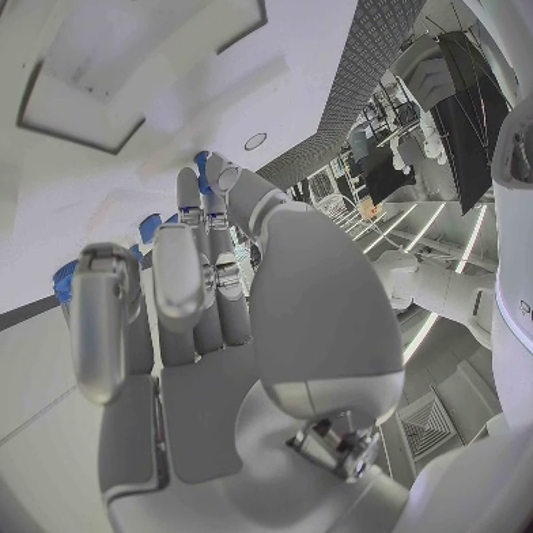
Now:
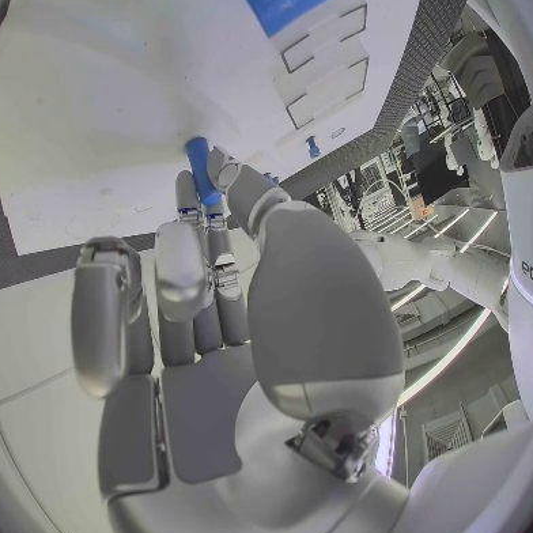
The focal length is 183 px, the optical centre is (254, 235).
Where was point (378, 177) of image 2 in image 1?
[328, 183]
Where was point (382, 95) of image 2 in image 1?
[323, 102]
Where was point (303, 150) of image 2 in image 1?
hidden
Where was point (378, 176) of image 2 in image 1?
[328, 181]
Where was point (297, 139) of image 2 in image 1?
hidden
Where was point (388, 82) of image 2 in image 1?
[330, 83]
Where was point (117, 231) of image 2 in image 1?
[18, 301]
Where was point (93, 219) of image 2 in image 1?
out of view
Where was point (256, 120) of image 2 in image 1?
[116, 167]
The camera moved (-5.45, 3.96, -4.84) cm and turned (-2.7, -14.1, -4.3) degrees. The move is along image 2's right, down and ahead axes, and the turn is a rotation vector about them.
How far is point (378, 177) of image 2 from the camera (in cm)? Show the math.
Match in image 1: (328, 183)
Lens distortion: too large to triangulate
Depth ~ 236.6 cm
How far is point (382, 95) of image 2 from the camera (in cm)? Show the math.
Match in image 1: (323, 102)
Lens distortion: too large to triangulate
Depth ~ 17.5 cm
